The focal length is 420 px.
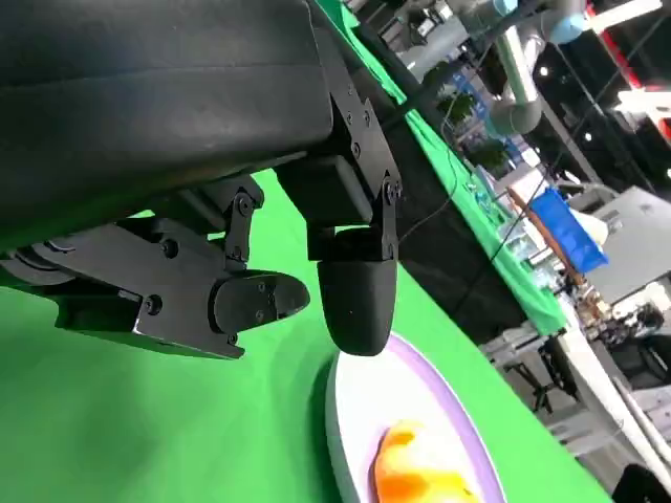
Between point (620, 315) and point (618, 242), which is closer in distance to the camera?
point (618, 242)

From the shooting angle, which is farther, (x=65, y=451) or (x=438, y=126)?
(x=438, y=126)

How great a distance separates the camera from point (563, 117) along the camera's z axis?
5.21m

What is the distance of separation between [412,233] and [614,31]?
5.18 m

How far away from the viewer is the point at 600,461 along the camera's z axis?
3.70 meters

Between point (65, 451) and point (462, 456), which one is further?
point (462, 456)

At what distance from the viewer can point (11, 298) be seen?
0.16m

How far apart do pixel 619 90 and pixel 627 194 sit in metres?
4.49

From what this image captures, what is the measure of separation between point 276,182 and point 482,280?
0.73m

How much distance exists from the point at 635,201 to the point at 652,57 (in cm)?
428.0

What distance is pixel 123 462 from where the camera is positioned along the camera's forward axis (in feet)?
0.52

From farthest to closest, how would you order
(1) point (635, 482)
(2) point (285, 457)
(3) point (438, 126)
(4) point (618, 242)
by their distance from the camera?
1. (1) point (635, 482)
2. (4) point (618, 242)
3. (3) point (438, 126)
4. (2) point (285, 457)

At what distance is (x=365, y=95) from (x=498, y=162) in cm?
447.4

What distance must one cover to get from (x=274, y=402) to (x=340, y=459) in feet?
0.16

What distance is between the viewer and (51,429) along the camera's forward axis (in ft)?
0.48

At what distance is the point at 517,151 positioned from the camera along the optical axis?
4881 mm

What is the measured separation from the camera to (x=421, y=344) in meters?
0.46

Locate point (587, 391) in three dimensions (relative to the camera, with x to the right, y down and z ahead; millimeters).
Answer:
(686, 387, 1138)

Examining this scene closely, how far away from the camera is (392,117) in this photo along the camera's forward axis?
0.89 m

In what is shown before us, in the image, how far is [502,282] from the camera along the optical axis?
101.0cm

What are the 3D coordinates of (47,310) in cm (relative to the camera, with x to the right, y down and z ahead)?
(-12.2, 2.4, 17.1)

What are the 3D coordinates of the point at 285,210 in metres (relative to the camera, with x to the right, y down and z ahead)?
(-0.054, -0.042, 0.405)

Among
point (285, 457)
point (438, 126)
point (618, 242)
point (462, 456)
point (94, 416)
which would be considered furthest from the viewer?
point (618, 242)
